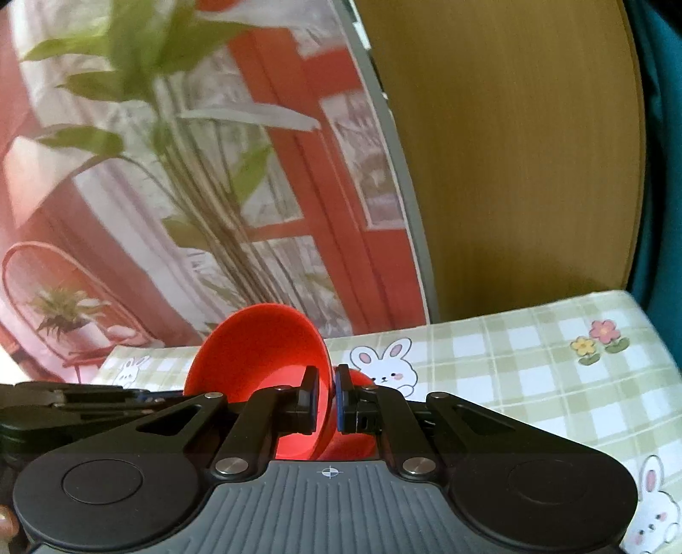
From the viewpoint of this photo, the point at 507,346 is 30.5 cm away.
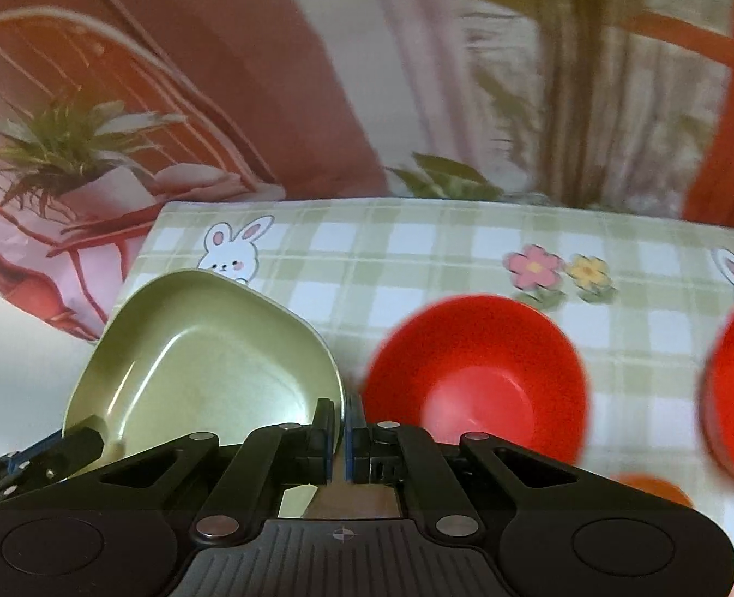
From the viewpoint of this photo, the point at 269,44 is 23.8 cm away.
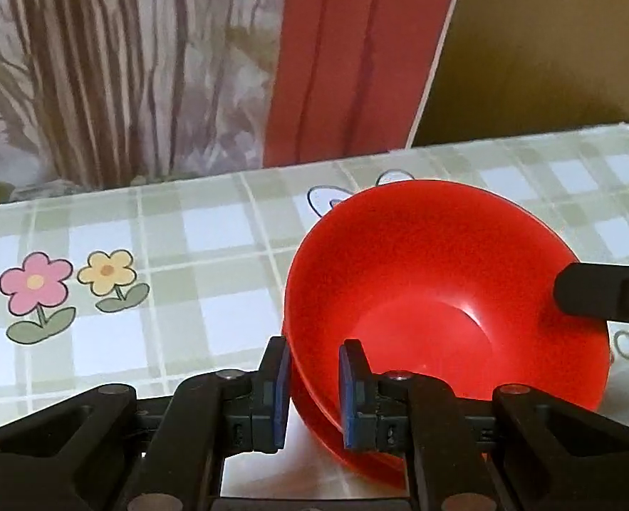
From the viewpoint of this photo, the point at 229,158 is 35.6 cm away.
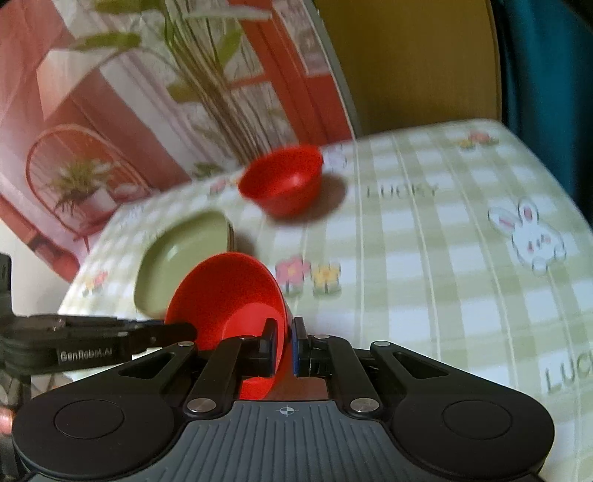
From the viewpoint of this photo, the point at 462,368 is 17.5 cm away.
